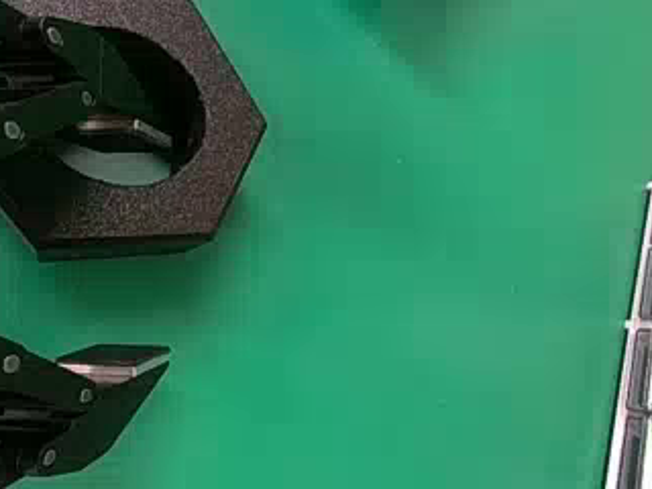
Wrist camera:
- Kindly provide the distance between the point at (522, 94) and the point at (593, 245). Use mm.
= 149
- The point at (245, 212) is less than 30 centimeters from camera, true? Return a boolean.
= true
